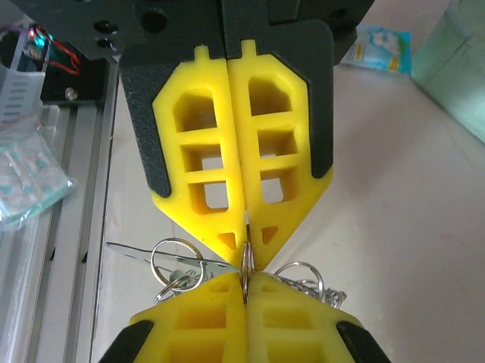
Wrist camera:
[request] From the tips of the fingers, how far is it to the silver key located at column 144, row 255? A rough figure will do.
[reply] 21 centimetres in a straight line.
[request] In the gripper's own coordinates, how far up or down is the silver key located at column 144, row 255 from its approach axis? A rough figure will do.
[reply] It's 12 centimetres down in the gripper's frame.
